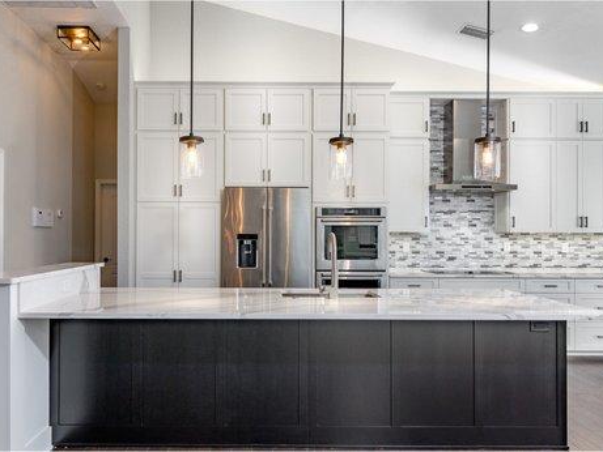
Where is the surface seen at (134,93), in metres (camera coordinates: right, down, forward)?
(-1.67, -1.33, 4.72)

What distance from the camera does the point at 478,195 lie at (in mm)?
5239

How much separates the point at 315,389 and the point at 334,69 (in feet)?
12.8

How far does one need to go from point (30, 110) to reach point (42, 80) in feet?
1.47

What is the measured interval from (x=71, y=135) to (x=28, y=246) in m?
1.64

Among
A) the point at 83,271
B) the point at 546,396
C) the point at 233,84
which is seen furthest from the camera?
the point at 233,84

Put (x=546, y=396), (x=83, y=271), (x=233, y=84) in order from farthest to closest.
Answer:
(x=233, y=84), (x=83, y=271), (x=546, y=396)

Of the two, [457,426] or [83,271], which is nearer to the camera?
[457,426]

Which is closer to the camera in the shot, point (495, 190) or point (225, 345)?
point (225, 345)

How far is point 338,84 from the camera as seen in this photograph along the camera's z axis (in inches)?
183

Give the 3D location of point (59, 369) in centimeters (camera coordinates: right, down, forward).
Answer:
(-137, 81, 268)

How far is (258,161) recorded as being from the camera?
4684 mm

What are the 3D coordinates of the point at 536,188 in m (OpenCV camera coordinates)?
(2.54, -0.40, 4.88)

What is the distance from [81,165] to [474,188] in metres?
4.77

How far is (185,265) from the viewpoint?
4.69m

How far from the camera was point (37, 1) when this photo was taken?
13.2 ft

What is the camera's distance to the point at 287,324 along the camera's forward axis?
2.65 metres

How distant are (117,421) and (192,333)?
66cm

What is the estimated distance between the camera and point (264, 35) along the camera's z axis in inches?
213

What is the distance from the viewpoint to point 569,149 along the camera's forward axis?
4.85m

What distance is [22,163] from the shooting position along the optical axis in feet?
14.9

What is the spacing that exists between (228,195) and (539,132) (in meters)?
3.36
